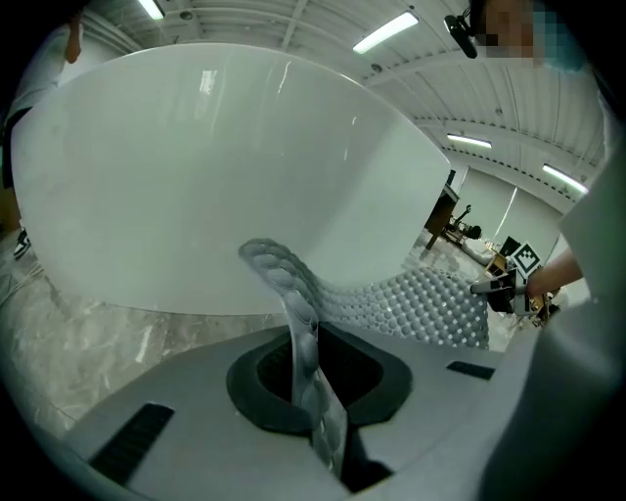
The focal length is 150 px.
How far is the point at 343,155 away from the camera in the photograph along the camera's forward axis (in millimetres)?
221

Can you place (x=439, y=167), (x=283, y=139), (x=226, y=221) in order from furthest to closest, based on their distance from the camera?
(x=439, y=167) > (x=226, y=221) > (x=283, y=139)

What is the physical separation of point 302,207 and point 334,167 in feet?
0.29

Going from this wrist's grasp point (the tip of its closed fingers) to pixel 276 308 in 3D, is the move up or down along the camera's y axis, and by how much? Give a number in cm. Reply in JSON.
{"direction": "down", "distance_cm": 12.1}

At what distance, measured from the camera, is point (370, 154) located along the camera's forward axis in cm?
23.1

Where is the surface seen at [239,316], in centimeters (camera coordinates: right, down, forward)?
(-21.2, 19.1, 36.8)

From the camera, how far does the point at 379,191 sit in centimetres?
28.3

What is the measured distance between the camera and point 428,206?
0.37m

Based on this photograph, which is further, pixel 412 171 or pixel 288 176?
pixel 412 171

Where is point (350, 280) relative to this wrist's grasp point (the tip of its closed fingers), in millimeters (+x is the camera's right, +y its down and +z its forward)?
(104, 44, 334)

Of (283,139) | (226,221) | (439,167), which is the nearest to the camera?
(283,139)

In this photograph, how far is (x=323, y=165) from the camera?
0.22 m

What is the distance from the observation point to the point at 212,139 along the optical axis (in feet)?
0.50

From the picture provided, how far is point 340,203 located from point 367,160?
0.09 m

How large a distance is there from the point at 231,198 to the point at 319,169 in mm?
149

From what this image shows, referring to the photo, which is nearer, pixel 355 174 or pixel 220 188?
pixel 220 188

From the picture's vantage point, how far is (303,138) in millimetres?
190

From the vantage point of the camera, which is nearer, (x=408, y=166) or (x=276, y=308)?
(x=408, y=166)

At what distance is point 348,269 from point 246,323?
321 mm

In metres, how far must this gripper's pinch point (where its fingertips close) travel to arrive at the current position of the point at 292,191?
0.20

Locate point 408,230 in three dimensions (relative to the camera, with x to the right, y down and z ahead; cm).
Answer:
(28.3, -5.6, 40.0)

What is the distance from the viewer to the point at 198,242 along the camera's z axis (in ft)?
0.76

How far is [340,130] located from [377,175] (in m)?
0.11

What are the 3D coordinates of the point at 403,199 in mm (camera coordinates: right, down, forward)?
(216, -121, 317)

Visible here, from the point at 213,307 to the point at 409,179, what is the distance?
1.903 feet

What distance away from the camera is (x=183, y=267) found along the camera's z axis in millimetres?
252

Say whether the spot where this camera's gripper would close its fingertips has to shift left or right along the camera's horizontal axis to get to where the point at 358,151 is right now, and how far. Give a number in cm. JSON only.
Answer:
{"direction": "right", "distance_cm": 6.8}
